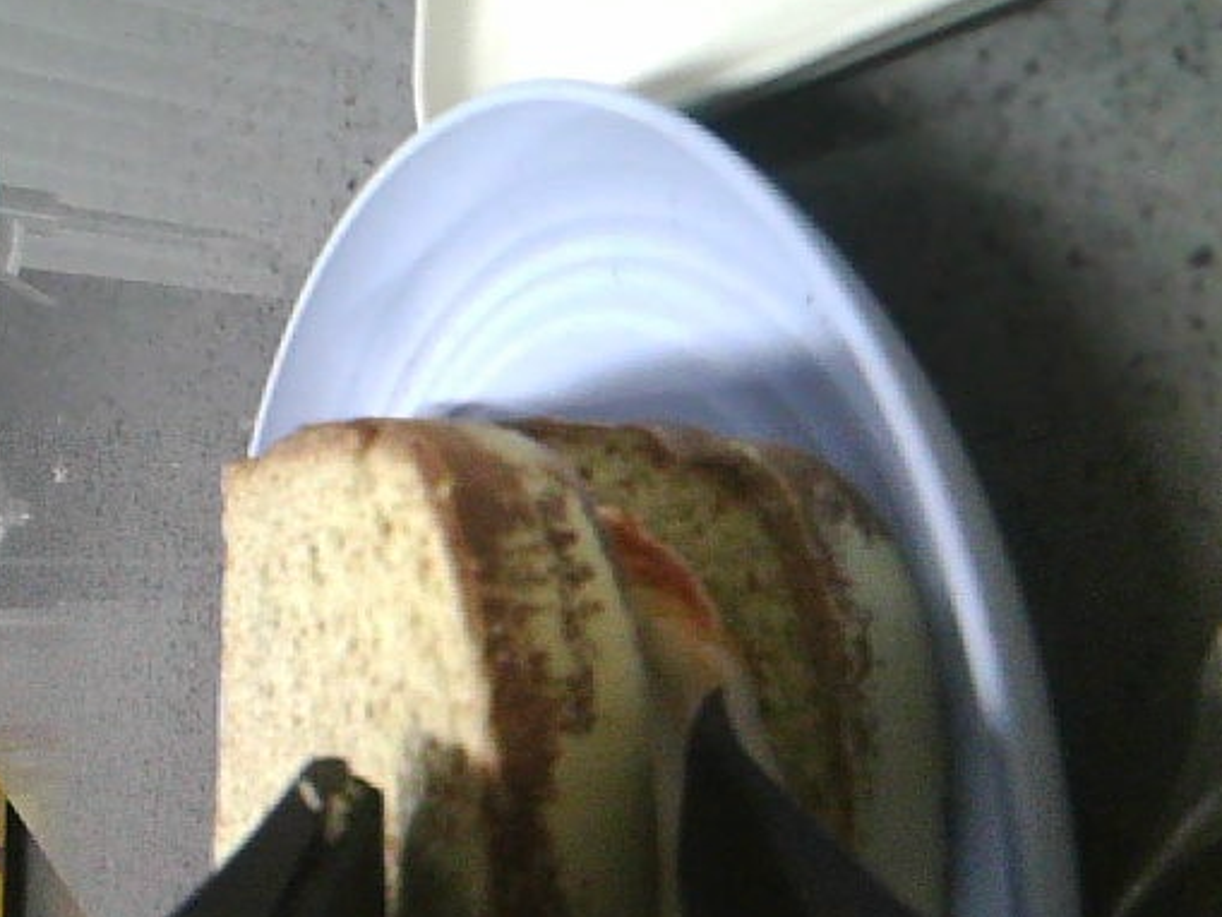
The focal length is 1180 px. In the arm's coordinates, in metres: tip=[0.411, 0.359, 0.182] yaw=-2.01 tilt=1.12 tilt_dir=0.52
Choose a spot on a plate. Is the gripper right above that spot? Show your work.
Plate: pixel (565, 250)
Going straight down, the gripper lands at: (531, 841)
Error right in the picture ≈ -0.046 m (measured parallel to the ground, though from here the point appears right of the landing spot)
Error up in the picture ≈ 0.087 m
Picture right, in the arm's axes = (cos(yaw), sin(yaw)) = (cos(-2.01), sin(-2.01)) = (-0.425, -0.905)
Picture up, in the arm's axes = (-sin(yaw), cos(yaw)) = (0.905, -0.425)
Move = error right * picture right + error up * picture up = -0.046 * (-0.425, -0.905) + 0.087 * (0.905, -0.425) = (0.098, 0.005) m
Target = tip + move = (0.411, 0.359) + (0.098, 0.005) = (0.509, 0.364) m
Distance to move = sqrt(0.098^2 + 0.005^2) = 0.098 m
Lined up (within 0.02 m)? 0.098 >= 0.02, so no
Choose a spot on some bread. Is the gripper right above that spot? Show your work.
Bread: pixel (426, 622)
Going straight down, the gripper lands at: (531, 841)
Error right in the picture ≈ 0.007 m (measured parallel to the ground, though from here the point appears left of the landing spot)
Error up in the picture ≈ 0.021 m
Picture right, in the arm's axes = (cos(yaw), sin(yaw)) = (cos(-2.01), sin(-2.01)) = (-0.425, -0.905)
Picture up, in the arm's axes = (-sin(yaw), cos(yaw)) = (0.905, -0.425)
Move = error right * picture right + error up * picture up = 0.007 * (-0.425, -0.905) + 0.021 * (0.905, -0.425) = (0.016, -0.015) m
Target = tip + move = (0.411, 0.359) + (0.016, -0.015) = (0.427, 0.344) m
Distance to move = sqrt(0.016^2 + (-0.015)^2) = 0.022 m
Lined up (within 0.02 m)? 0.022 >= 0.02, so no
